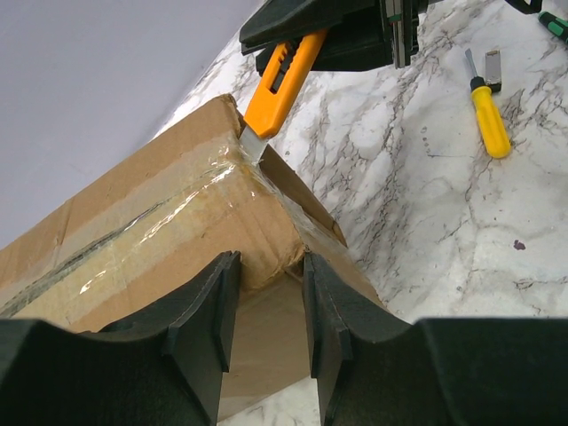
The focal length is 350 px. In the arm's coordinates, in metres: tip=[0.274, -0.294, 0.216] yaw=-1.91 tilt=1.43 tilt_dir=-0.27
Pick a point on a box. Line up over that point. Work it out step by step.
Box: pixel (184, 201)
Going straight down, the gripper lands at: (271, 261)
Error right in the picture ≈ -0.042 m
Error up in the picture ≈ 0.034 m
Picture right, in the arm's axes = (cos(yaw), sin(yaw)) = (cos(-1.91), sin(-1.91)) = (-0.333, -0.943)
Picture up, in the arm's axes = (-sin(yaw), cos(yaw)) = (0.943, -0.333)
Move = error right × picture right + error up × picture up = -0.042 × (-0.333, -0.943) + 0.034 × (0.943, -0.333) = (0.046, 0.028) m
Goal = tip + move = (0.274, -0.294) + (0.046, 0.028) = (0.320, -0.266) m
Distance to move = √(0.046² + 0.028²) = 0.054 m
Lined up to begin with (within 0.02 m)? 0.054 ≥ 0.02, so no
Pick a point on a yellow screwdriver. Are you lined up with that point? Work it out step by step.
Yellow screwdriver: pixel (495, 139)
Going straight down, the gripper lands at: (271, 261)
Error right in the picture ≈ 0.140 m
Error up in the picture ≈ 0.169 m
Picture right, in the arm's axes = (cos(yaw), sin(yaw)) = (cos(-1.91), sin(-1.91)) = (-0.333, -0.943)
Picture up, in the arm's axes = (-sin(yaw), cos(yaw)) = (0.943, -0.333)
Move = error right × picture right + error up × picture up = 0.140 × (-0.333, -0.943) + 0.169 × (0.943, -0.333) = (0.113, -0.188) m
Goal = tip + move = (0.274, -0.294) + (0.113, -0.188) = (0.387, -0.482) m
Distance to move = √(0.113² + (-0.188)²) = 0.219 m
Lined up (within 0.02 m)? 0.219 ≥ 0.02, so no
